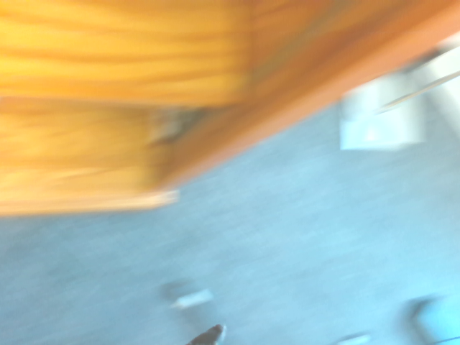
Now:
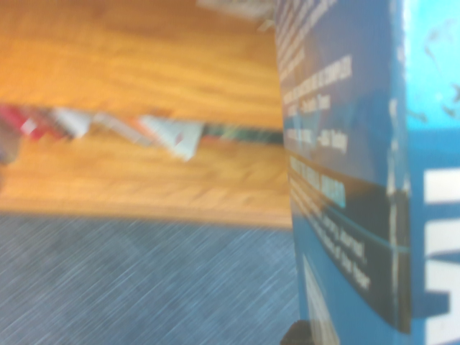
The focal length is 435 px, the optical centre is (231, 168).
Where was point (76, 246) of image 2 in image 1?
out of view
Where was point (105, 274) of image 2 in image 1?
out of view
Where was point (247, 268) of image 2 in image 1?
[64, 257]
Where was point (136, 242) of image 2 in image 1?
out of view
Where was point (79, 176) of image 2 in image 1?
out of view
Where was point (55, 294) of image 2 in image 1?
out of view
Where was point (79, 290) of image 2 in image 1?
out of view
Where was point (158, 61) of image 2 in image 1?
out of view
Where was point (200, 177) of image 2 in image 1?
out of view
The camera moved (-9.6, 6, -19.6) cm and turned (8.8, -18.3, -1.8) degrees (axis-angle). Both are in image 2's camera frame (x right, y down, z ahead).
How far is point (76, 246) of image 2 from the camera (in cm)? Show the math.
Match in image 1: out of view, so can't triangulate
Depth ≈ 106.6 cm
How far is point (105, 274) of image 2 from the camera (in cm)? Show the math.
Match in image 1: out of view, so can't triangulate
Depth ≈ 105.6 cm
